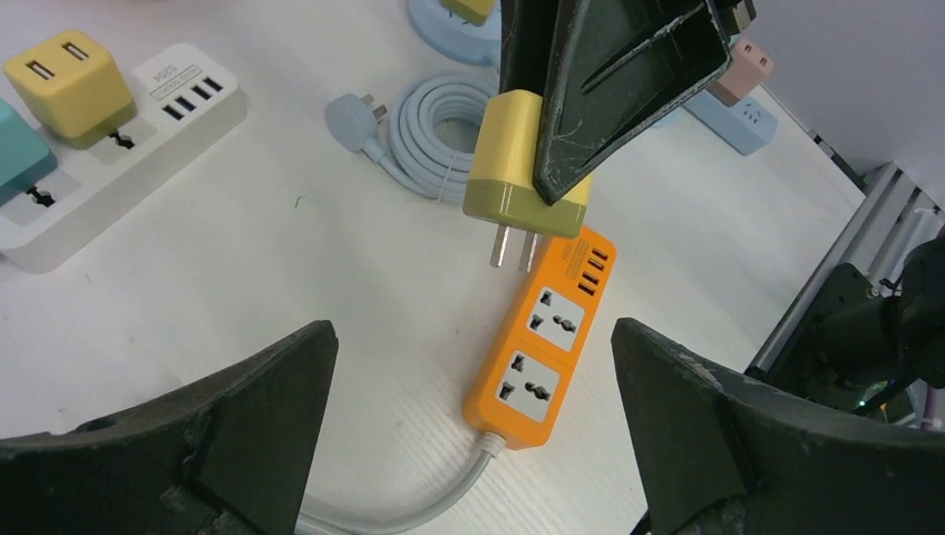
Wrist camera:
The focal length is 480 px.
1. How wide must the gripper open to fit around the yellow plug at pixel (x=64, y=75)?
That'd be about 4.6 centimeters.
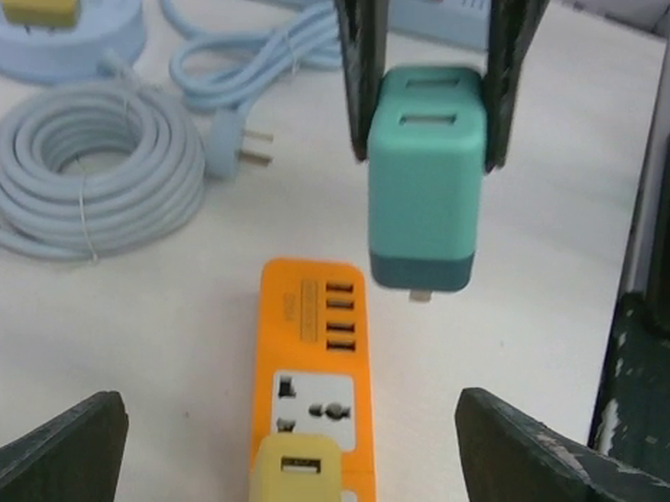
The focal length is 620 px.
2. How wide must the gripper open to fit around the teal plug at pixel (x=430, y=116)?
That'd be about 2.5 centimeters.
